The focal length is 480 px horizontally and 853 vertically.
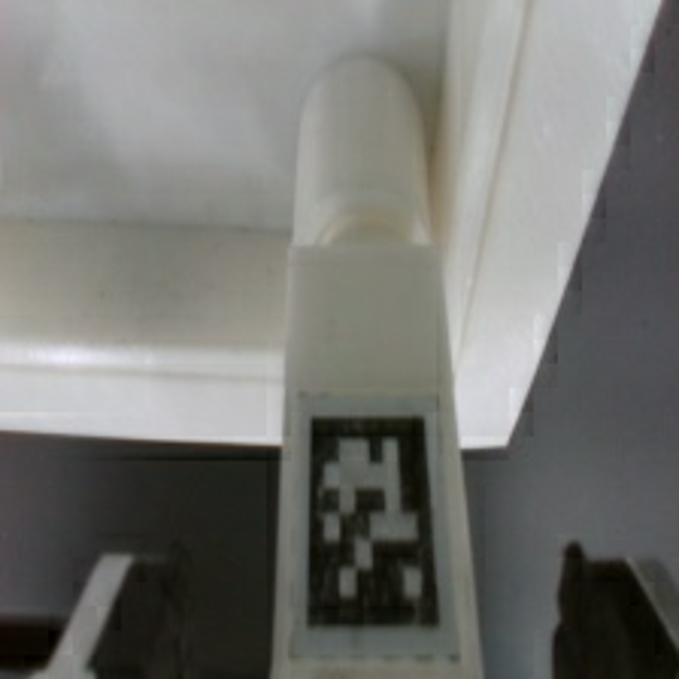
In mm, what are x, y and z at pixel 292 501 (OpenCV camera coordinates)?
(-9, 16, 79)

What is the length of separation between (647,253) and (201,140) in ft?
0.437

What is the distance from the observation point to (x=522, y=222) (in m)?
0.101

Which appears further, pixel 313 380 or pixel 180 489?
pixel 180 489

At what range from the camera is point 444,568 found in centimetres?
7.5

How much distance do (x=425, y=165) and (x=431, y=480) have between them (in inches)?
2.00

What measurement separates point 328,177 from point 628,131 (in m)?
0.083

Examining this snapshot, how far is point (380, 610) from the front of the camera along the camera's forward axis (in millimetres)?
73

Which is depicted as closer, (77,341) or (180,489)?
(77,341)

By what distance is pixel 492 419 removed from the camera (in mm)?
138

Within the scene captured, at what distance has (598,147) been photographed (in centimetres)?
9.1

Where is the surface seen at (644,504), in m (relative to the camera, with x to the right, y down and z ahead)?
(0.141, 0.045, 0.226)

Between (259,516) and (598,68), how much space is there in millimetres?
199

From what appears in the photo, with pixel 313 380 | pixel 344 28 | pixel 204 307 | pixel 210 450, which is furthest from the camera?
pixel 210 450

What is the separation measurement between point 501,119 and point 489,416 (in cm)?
6.1

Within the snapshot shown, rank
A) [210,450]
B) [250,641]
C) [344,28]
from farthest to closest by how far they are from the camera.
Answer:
[250,641]
[210,450]
[344,28]

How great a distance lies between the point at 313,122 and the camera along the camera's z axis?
113 millimetres

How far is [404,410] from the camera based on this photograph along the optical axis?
0.274 ft

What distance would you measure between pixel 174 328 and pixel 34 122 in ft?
0.153

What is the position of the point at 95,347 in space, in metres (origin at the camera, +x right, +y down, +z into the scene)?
(-0.067, 0.002, 0.129)

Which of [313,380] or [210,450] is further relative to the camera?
[210,450]

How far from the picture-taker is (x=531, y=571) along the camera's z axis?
0.871 feet

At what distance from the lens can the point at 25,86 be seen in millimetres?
121
